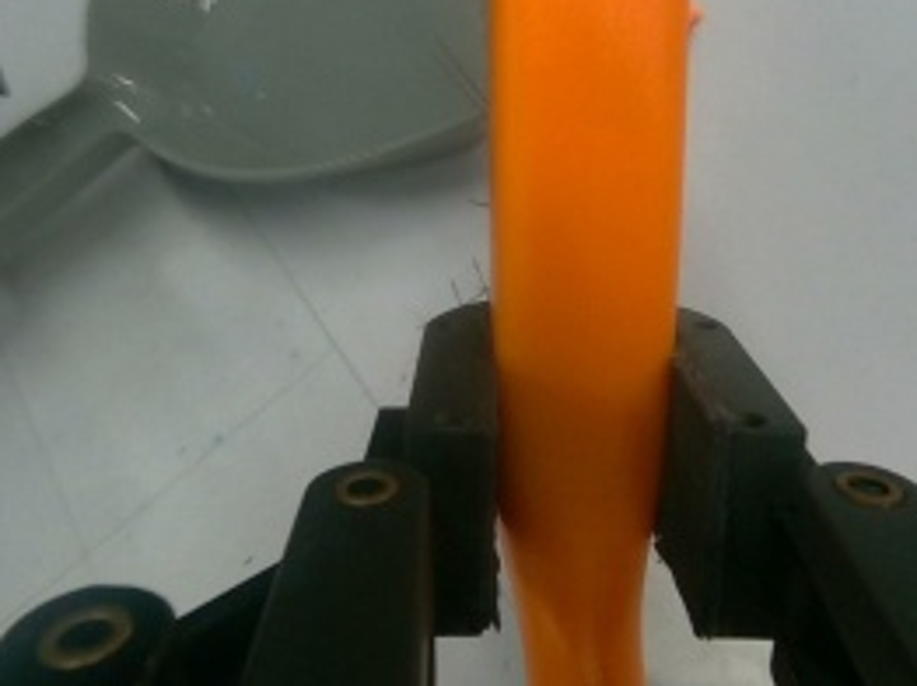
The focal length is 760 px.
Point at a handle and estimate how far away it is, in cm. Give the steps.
Position in the image: (586, 257)
Endpoints: (491, 326), (673, 324)
Size in pixels = √((673 - 491)² + (326 - 324)²) = 182 px
True size ≈ 2.1 cm
Distance = focal length × true size / size in pixels = 760 × 2.1 / 182 = 8.8 cm
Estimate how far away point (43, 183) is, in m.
0.221
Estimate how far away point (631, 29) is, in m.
0.080
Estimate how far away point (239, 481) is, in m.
0.207
